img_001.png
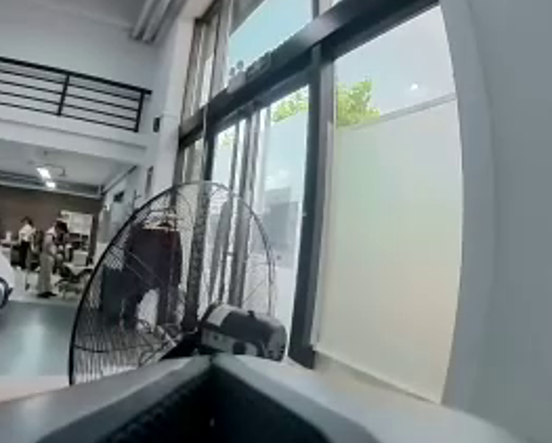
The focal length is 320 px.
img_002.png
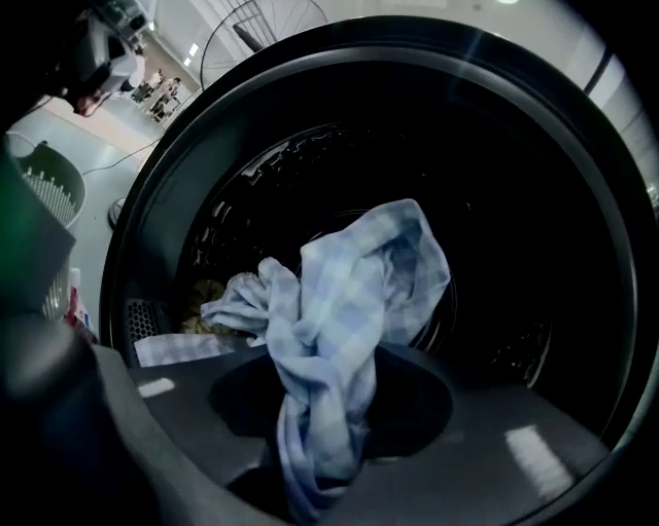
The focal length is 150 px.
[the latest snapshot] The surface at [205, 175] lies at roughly 0.7 ft from the camera.
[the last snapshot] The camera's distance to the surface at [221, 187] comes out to 0.8 ft.
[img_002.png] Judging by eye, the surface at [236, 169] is 0.7 ft from the camera.
